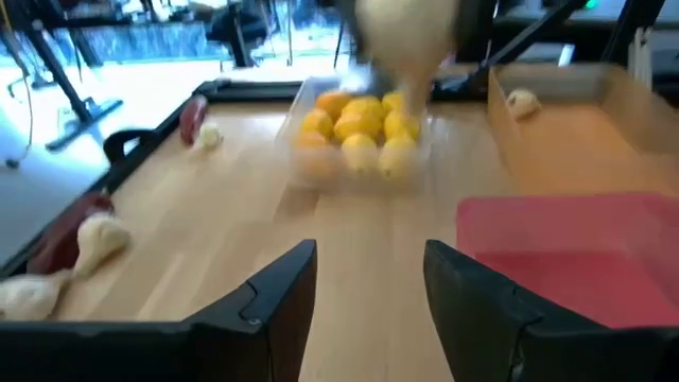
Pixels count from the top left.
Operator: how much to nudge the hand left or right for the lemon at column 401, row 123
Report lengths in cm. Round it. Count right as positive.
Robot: 7
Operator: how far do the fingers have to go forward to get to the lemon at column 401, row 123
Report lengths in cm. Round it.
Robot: 38
